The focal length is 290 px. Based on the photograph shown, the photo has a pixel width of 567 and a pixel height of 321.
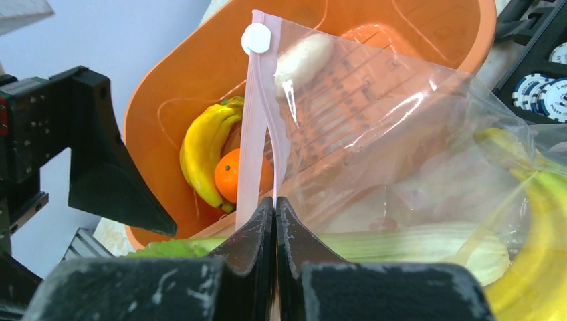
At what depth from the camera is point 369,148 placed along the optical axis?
22.0 cm

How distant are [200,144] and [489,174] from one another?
0.347 m

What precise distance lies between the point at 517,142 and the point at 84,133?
333 mm

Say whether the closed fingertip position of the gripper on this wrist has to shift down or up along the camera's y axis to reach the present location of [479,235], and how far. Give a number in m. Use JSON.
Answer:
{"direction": "down", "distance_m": 0.038}

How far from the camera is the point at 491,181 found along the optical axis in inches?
9.67

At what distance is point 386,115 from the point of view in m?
0.222

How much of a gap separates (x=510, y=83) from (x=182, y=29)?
73.4 cm

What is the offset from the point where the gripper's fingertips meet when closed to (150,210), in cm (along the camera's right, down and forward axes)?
(-9.1, 1.4, 5.7)

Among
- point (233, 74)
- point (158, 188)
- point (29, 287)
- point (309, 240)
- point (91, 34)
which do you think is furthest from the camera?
point (91, 34)

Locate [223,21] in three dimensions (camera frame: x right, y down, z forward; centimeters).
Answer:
(-8.0, -18.7, 38.1)

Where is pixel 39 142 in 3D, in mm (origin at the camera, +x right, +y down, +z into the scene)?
(-130, -10, 152)

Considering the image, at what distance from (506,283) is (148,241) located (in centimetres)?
31.8

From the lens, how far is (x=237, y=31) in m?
0.398

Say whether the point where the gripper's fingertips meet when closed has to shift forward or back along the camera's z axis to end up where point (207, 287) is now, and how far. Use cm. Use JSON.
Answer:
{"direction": "back", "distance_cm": 11.7}

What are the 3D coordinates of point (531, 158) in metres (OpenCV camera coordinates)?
(0.210, -0.004, 0.242)

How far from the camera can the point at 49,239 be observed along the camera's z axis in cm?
62.6

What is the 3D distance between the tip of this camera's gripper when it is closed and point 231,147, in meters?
0.340

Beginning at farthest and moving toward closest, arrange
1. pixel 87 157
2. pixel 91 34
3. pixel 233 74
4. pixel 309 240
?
pixel 91 34 > pixel 233 74 > pixel 87 157 > pixel 309 240

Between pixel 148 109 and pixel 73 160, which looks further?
pixel 148 109

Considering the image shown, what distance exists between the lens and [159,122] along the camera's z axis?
1.404 ft

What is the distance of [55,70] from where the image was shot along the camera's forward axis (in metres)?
0.567

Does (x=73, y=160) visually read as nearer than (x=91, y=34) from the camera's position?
Yes

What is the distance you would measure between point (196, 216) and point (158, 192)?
6.1cm

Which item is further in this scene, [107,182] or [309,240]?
[107,182]

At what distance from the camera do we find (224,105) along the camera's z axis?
0.440 metres

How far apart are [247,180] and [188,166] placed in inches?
10.26

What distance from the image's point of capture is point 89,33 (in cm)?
59.7
